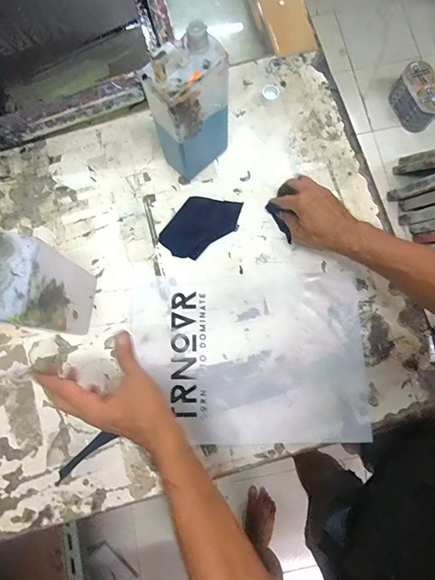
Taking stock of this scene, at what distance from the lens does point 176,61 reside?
0.40 meters

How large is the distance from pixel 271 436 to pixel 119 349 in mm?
262

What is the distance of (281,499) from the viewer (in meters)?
1.16

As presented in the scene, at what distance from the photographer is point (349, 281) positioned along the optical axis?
55.5cm

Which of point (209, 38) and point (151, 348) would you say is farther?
point (151, 348)

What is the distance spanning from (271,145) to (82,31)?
457mm

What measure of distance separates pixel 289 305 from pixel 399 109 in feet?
4.17

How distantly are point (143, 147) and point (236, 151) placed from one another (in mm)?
156

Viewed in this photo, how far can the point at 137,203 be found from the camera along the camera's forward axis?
1.921 ft

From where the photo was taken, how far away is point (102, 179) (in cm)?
59.4

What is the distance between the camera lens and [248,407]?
1.714 feet

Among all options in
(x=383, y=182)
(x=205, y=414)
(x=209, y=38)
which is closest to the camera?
(x=209, y=38)

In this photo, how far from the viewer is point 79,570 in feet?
2.62

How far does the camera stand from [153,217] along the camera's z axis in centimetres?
58.2

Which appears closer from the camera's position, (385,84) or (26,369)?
(26,369)

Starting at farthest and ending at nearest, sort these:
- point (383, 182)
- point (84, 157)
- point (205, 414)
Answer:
1. point (383, 182)
2. point (84, 157)
3. point (205, 414)

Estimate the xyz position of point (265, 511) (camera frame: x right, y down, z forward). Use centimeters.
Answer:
(15.8, 72.2, 117.3)

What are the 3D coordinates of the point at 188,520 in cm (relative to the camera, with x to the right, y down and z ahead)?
(-2.7, 21.2, 33.1)

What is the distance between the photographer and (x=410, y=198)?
4.052 feet

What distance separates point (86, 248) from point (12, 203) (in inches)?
5.77

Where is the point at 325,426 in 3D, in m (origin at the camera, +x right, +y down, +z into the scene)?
(0.154, 0.195, 0.514)

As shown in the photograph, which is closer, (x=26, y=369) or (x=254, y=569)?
(x=254, y=569)

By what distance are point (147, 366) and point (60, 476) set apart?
19.2 cm
